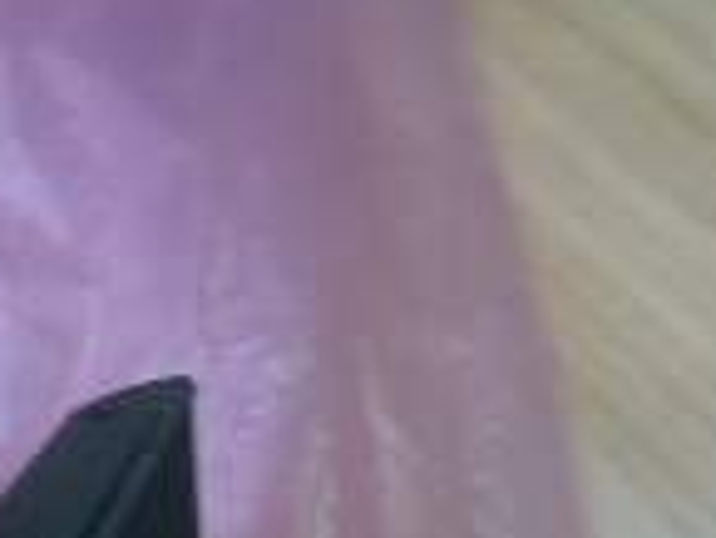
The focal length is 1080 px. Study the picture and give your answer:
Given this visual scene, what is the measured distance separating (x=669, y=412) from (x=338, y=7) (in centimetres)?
9.9

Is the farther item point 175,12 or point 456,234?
point 175,12

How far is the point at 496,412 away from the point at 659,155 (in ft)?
0.19

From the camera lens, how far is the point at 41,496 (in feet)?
0.24

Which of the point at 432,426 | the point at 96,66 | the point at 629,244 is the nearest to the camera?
the point at 432,426

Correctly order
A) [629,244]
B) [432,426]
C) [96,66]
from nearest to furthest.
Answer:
[432,426] < [629,244] < [96,66]

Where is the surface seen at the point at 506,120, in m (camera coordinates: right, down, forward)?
(0.026, -0.025, 0.187)

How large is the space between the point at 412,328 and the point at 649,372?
0.116 feet

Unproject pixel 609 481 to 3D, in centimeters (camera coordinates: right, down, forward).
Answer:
(3.5, 2.9, 14.3)

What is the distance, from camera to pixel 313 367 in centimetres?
15.4

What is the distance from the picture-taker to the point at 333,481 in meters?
0.14

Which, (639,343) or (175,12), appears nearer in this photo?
(639,343)

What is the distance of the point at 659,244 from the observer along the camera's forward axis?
169mm

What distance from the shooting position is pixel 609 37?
20.0 centimetres

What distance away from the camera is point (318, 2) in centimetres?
20.5

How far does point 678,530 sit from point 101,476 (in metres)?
0.09

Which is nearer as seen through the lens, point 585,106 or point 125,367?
point 125,367

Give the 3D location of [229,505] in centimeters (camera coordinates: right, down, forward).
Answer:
(-1.7, 3.2, 14.2)

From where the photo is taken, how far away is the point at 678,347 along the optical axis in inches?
6.18

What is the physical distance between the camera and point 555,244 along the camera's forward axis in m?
0.17

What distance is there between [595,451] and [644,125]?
6.6cm

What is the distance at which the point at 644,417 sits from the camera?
0.15 metres

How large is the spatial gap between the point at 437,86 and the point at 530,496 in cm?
8.1
